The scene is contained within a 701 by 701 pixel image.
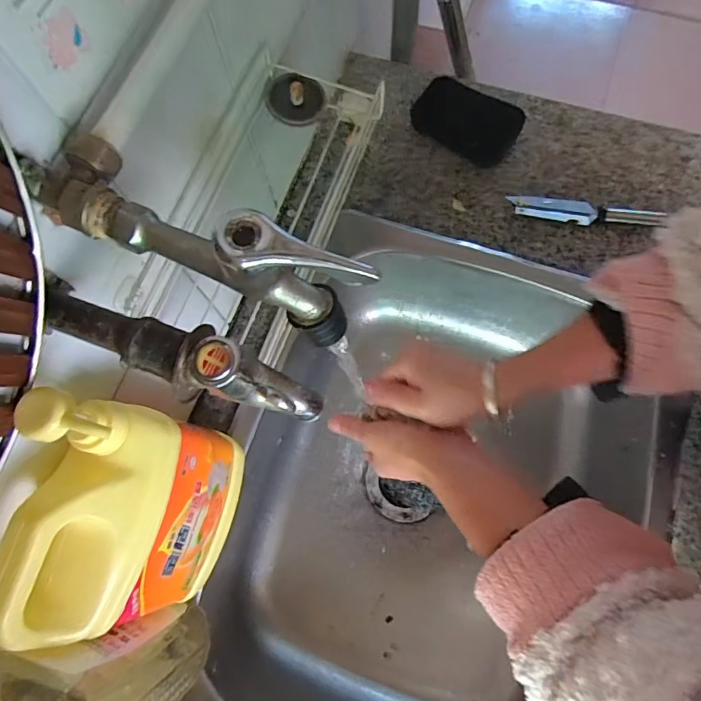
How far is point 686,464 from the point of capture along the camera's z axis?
0.478 m

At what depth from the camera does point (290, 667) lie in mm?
550

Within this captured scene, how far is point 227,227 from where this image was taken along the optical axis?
0.643ft

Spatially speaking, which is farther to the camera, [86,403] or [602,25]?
[602,25]

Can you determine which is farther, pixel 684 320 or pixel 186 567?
pixel 186 567

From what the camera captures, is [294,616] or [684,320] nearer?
[684,320]

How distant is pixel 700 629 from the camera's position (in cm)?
22.1

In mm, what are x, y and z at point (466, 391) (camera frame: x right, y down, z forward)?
(90, 32, 371)

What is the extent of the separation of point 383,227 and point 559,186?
218 millimetres

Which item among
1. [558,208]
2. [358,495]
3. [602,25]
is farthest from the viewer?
[602,25]

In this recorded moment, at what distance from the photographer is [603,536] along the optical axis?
28.0 centimetres

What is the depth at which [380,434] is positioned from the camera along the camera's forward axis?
40.4cm

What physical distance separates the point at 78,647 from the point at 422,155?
1.894 ft

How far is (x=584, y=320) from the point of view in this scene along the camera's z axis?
1.166 ft

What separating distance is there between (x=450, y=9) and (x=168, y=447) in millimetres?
548

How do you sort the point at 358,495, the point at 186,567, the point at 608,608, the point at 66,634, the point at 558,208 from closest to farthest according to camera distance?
the point at 608,608 → the point at 66,634 → the point at 186,567 → the point at 558,208 → the point at 358,495

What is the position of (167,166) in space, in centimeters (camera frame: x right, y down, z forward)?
(-13.5, -13.6, 35.2)

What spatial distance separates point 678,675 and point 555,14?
2052mm

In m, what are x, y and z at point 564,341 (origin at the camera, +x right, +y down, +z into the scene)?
(0.160, -0.007, 0.357)

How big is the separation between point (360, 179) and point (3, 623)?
52.3 cm

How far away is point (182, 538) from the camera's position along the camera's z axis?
1.205 ft

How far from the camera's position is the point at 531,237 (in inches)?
21.78

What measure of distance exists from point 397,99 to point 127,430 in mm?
525
